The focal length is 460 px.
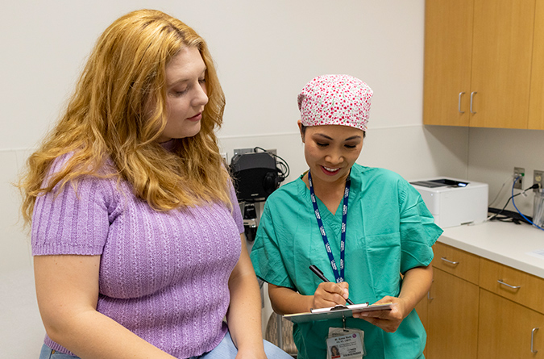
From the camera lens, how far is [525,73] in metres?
2.20

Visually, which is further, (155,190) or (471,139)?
(471,139)

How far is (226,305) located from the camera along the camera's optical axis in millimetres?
1196

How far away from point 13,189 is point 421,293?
1.74 m

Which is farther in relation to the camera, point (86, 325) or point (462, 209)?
point (462, 209)

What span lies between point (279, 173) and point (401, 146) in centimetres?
87

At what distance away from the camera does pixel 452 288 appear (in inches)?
93.8

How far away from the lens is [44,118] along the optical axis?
2.04 meters

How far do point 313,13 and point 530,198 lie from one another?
1.61 metres

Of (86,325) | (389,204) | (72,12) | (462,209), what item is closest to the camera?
(86,325)

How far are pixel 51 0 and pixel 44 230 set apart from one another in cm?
147

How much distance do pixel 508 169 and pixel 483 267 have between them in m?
0.86

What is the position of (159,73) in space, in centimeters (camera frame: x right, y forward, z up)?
(-25, 101, 24)

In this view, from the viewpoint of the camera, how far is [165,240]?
101 cm

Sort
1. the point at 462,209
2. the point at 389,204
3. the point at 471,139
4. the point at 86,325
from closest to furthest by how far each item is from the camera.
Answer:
the point at 86,325 < the point at 389,204 < the point at 462,209 < the point at 471,139

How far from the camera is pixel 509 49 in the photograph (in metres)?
2.28

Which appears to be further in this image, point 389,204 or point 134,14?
point 389,204

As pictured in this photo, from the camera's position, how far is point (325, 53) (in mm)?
2537

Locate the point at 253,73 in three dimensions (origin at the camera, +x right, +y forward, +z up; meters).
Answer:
(-0.10, 2.39, 0.56)

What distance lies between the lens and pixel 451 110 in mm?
2684

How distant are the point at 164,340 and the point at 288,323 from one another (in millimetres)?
1529

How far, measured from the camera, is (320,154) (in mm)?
1241

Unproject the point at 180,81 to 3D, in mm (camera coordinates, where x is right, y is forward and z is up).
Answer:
(-210, 1051, 227)
